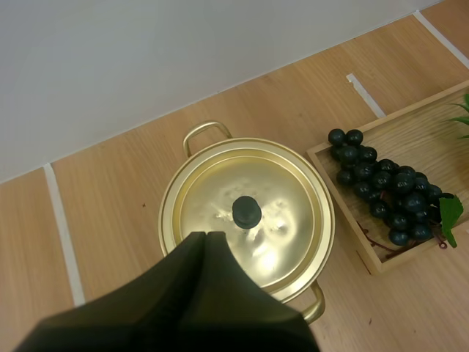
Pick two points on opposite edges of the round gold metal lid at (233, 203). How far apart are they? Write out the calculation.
Real size ≈ 16.8 cm
Endpoints: (173, 179), (331, 243)
Size in pixels = √((331 - 173)² + (243 - 179)²) = 170 px
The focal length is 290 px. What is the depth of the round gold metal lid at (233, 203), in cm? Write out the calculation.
Distance from the camera = focal length × real size / size in pixels = 290 × 16.8 / 170 = 28.7 cm
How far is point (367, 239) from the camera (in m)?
0.33
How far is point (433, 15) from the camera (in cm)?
45.9
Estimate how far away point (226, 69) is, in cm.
39.1
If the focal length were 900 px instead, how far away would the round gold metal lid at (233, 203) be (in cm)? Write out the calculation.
Distance from the camera = focal length × real size / size in pixels = 900 × 16.8 / 170 = 88.9 cm
